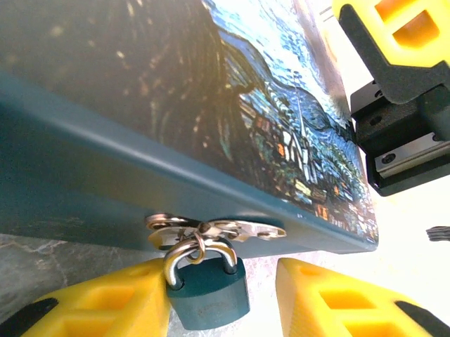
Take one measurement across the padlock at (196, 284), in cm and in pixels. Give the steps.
Real size: about 2.4 cm
Opposite edges: (166, 288), (245, 278)
Size in pixels = sqrt((245 - 166)^2 + (288 - 278)^2) = 80 px
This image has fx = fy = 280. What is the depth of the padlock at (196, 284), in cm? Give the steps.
Depth = focal length * real size / size in pixels = 280 * 2.4 / 80 = 8.4 cm
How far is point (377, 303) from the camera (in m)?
0.06
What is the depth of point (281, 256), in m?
0.19
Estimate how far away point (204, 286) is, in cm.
8.1
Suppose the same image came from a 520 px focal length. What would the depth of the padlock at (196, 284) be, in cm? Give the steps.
Depth = focal length * real size / size in pixels = 520 * 2.4 / 80 = 15.6 cm
